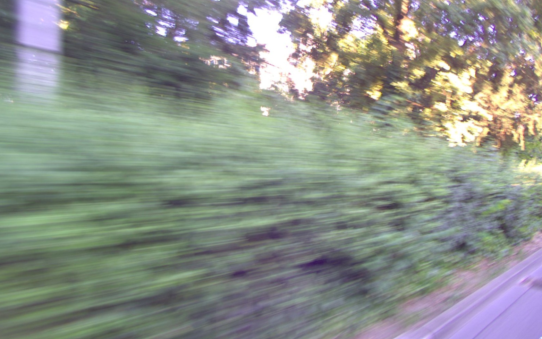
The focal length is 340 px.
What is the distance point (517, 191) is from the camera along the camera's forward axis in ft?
19.9

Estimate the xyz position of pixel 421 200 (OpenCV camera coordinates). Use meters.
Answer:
(1.79, 0.35, 4.08)

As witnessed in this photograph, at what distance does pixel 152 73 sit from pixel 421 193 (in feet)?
11.2

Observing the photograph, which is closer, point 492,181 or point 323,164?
point 323,164

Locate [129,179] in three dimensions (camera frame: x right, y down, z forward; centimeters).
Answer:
(-71, 5, 175)

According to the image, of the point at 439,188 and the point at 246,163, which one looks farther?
the point at 439,188

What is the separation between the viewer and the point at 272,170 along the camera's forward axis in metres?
2.43

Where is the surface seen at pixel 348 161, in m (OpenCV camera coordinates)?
(0.71, -0.07, 3.17)

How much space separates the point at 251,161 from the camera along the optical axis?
8.44 ft

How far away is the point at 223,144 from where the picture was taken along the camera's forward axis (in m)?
2.48

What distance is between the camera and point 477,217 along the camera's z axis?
5213 millimetres

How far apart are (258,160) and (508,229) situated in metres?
5.90

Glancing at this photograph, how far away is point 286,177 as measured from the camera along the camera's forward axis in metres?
2.59

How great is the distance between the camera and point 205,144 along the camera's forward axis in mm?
2264

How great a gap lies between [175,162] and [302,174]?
1.00 meters

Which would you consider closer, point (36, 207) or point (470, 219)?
point (36, 207)

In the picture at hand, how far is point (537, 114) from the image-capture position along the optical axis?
30.2 feet

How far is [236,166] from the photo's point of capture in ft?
7.93

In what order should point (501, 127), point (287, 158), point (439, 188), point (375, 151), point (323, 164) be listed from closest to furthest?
point (287, 158)
point (323, 164)
point (375, 151)
point (439, 188)
point (501, 127)

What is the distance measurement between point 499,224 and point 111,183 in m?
6.21

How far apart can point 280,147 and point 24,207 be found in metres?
1.77

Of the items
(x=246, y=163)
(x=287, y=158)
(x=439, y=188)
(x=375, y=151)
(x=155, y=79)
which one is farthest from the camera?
(x=155, y=79)

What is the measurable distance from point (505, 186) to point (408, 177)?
8.87 ft
